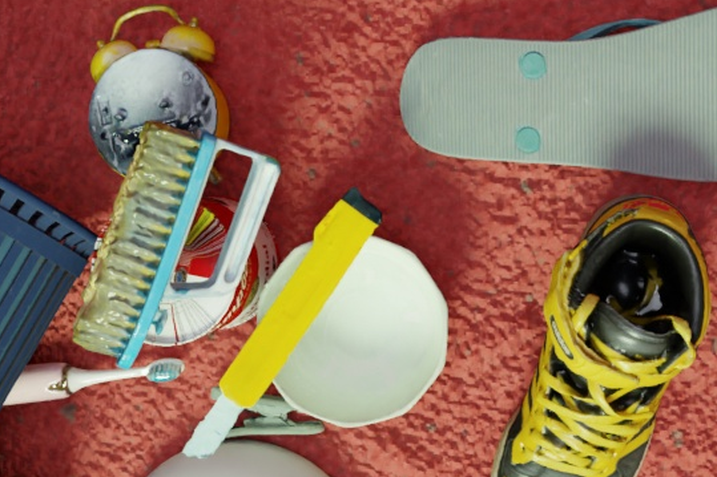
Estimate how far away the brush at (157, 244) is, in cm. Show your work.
Edge pixels: (207, 133), (121, 367)
Actual size across the line of sight ≈ 13.4 cm
Size in the image = √((207 − 121)² + (367 − 133)²) = 249 px
Focal length ≈ 1220 px
Depth = focal length × actual size ÷ size in the image = 1220 × 13.4 ÷ 249 = 65.7 cm
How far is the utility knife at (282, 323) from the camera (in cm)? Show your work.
Edge pixels: (366, 199), (192, 456)
Actual size across the line of sight ≈ 18.4 cm
Size in the image = √((366 − 192)² + (456 − 199)²) = 310 px
Depth = focal length × actual size ÷ size in the image = 1220 × 18.4 ÷ 310 = 72.4 cm
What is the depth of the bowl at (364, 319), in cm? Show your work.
Edge pixels: (372, 234), (372, 423)
Actual size across the line of sight ≈ 11.7 cm
Size in the image = 423 − 234 = 189 px
Depth = focal length × actual size ÷ size in the image = 1220 × 11.7 ÷ 189 = 75.5 cm
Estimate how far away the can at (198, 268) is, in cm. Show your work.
Edge pixels: (230, 200), (172, 347)
Actual size across the line of sight ≈ 9.6 cm
Size in the image = √((230 − 172)² + (347 − 200)²) = 158 px
Depth = focal length × actual size ÷ size in the image = 1220 × 9.6 ÷ 158 = 74.1 cm
